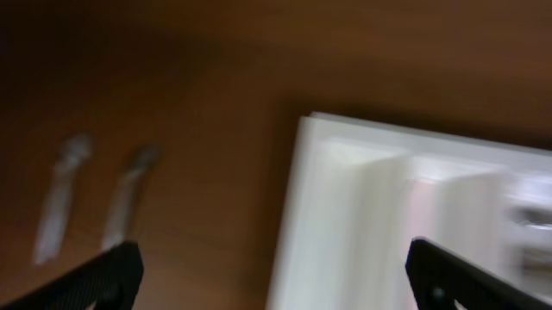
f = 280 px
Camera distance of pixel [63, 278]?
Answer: Pixel [63, 278] is at a depth of 0.067 m.
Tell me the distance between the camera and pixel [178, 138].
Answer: From the viewpoint of this photo, pixel [178, 138] is 0.316 m away.
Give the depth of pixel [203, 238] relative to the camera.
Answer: In camera coordinates, pixel [203, 238] has a depth of 0.290 m.
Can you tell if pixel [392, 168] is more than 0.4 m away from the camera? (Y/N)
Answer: N
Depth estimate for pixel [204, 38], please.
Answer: From the lens, pixel [204, 38] is about 0.340 m away.
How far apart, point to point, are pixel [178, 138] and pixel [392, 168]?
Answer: From pixel [178, 138] to pixel [392, 168] it is 0.230 m.
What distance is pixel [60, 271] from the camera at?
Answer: The scene depth at pixel [60, 271] is 0.293 m.
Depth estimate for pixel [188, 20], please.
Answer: Along the camera's viewing axis, pixel [188, 20] is 0.346 m out.
